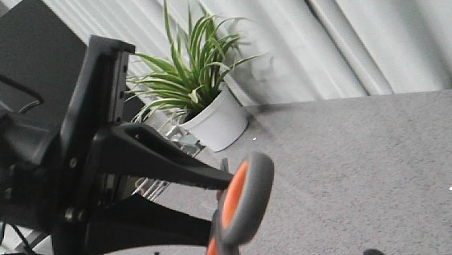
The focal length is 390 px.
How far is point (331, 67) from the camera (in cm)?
83.5
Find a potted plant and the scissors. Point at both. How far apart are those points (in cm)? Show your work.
Potted plant: at (185, 86), depth ≈ 101.8 cm
Scissors: at (238, 216), depth ≈ 15.3 cm
Gap across the image ≈ 31.0 cm
Depth gap = 101.8 − 15.3 = 86.5 cm
Total distance = √(gap across the image² + depth gap²) = √(31.0² + 86.5²) = 91.9 cm
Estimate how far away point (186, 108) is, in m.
1.071
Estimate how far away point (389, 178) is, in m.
0.583
